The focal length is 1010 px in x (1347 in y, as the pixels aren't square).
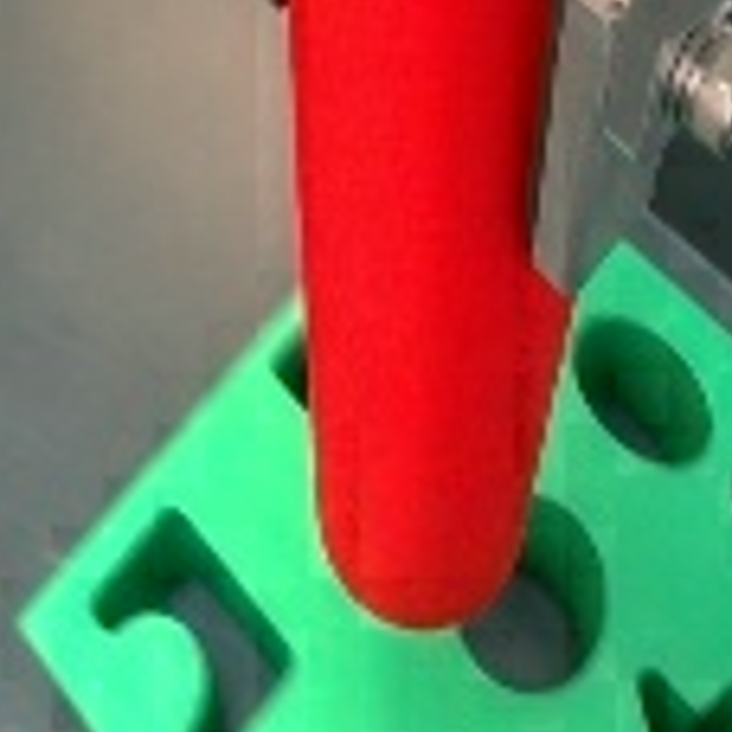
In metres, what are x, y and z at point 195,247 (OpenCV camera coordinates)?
(-0.076, -0.040, 0.448)

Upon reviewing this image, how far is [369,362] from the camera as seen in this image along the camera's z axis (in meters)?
0.169

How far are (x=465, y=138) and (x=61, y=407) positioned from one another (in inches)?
12.72

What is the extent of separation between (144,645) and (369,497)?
0.160 m

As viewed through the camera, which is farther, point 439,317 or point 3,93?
point 3,93

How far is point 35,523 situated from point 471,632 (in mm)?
173

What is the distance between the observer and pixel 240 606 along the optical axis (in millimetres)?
358

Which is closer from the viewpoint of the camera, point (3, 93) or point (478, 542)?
point (478, 542)

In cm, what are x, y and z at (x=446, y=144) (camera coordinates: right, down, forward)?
(1.1, -2.2, 13.0)

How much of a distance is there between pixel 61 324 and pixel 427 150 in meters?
0.333

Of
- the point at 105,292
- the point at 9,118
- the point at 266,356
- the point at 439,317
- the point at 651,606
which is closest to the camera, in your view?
the point at 439,317

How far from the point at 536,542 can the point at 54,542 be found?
0.608 feet

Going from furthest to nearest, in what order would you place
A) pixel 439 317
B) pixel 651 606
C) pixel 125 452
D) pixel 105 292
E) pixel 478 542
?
pixel 105 292 > pixel 125 452 > pixel 651 606 > pixel 478 542 > pixel 439 317

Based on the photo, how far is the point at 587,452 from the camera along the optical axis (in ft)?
1.164

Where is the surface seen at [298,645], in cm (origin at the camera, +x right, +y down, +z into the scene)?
(-2.1, 6.7, 33.0)

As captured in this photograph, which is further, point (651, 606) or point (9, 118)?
point (9, 118)

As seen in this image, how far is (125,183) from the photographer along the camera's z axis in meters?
0.461

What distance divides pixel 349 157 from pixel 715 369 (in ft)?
0.866

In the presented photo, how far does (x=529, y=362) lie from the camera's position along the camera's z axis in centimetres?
17.2

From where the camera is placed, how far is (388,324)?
0.159 metres

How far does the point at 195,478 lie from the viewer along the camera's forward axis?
35.1 cm

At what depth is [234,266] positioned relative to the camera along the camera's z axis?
0.444 m

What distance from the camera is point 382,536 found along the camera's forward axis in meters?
0.204
